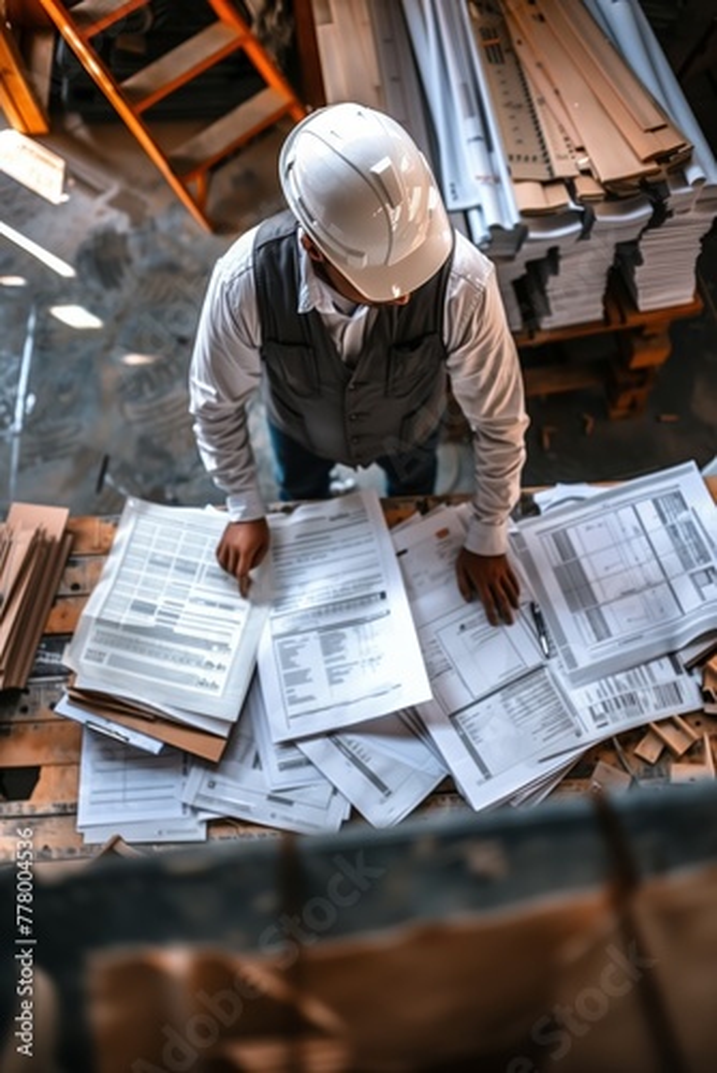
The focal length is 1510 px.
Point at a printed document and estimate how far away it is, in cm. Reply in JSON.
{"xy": [481, 674], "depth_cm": 250.1}
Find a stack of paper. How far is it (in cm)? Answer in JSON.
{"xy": [166, 634], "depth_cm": 253.7}
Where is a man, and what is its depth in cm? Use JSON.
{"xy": [359, 344], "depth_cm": 230.2}
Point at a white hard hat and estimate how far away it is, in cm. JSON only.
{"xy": [366, 198], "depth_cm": 206.1}
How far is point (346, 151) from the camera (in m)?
2.055
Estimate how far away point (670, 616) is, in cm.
253.1
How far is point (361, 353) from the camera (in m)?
2.304
